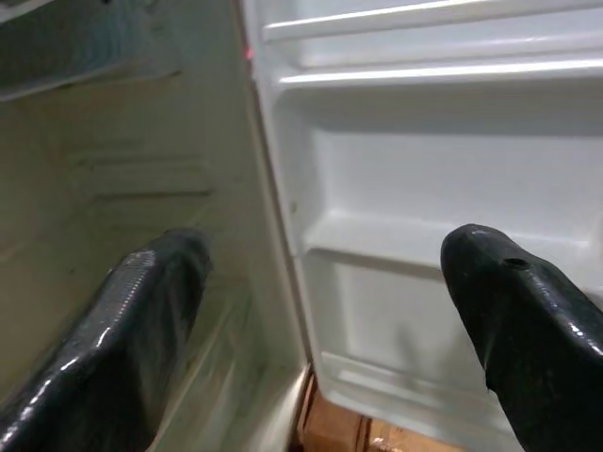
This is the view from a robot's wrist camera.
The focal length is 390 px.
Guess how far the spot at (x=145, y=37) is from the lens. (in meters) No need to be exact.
0.42 meters.
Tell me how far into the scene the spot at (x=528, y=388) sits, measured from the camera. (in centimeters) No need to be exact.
7 centimeters.
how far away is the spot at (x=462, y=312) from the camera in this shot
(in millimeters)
93 millimeters.
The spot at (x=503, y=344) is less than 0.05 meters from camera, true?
No.
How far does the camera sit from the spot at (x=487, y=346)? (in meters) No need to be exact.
0.08 meters.
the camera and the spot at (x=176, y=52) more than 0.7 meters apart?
No.
